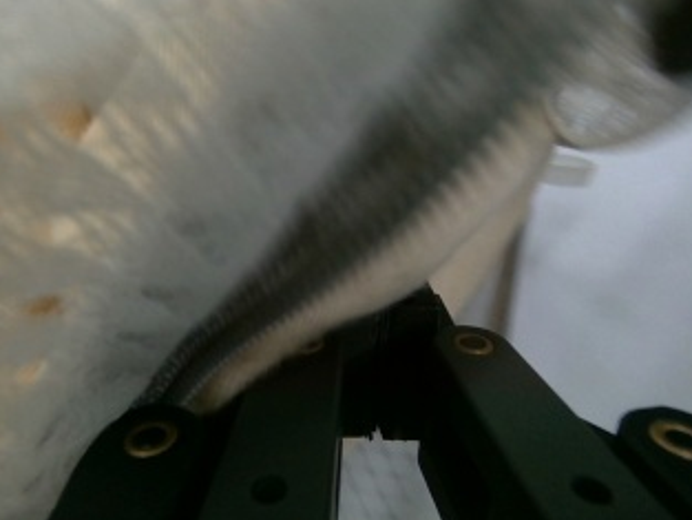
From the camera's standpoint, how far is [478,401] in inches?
2.54

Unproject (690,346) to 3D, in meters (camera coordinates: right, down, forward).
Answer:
(0.127, 0.032, 0.186)

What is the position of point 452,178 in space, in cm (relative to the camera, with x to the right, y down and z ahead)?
(1.6, -1.3, 7.7)

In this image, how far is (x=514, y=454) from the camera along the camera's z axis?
0.055m

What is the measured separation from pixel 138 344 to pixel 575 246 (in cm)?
17.6

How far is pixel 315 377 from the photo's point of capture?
7.0cm

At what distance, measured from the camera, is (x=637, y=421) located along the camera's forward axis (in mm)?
64

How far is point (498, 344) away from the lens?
0.256 ft

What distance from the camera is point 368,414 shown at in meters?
0.087

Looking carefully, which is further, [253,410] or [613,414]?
[613,414]

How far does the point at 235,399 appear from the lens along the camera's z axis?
69 millimetres

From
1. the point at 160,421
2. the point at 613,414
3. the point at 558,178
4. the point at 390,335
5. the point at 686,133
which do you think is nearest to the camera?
the point at 160,421

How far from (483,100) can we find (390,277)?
0.031 meters

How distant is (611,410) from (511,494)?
0.136 m

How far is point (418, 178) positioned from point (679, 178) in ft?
0.685

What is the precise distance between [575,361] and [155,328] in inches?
5.87

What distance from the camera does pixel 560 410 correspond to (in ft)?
0.205

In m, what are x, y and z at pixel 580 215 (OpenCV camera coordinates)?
(0.097, -0.018, 0.207)

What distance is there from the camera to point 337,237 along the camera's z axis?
79mm

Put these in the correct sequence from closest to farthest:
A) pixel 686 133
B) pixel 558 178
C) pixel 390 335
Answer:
pixel 390 335 < pixel 558 178 < pixel 686 133

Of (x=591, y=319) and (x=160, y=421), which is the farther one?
(x=591, y=319)

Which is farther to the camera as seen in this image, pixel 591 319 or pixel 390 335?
pixel 591 319

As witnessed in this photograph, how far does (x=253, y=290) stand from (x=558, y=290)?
14.3cm
